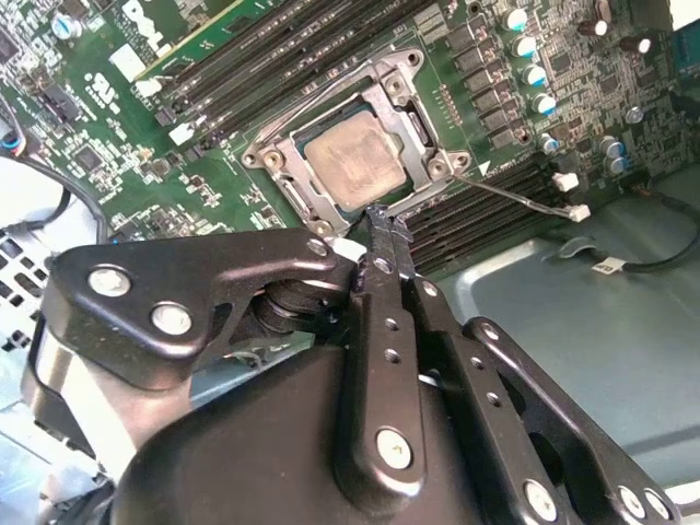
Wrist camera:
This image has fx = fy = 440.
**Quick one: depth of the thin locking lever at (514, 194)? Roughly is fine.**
231 mm

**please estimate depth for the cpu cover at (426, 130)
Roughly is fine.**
213 mm

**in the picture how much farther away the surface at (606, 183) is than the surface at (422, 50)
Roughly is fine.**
32 mm

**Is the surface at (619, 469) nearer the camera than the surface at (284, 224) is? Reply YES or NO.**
YES

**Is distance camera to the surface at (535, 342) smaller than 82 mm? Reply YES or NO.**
NO

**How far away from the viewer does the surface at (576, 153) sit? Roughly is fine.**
220 mm

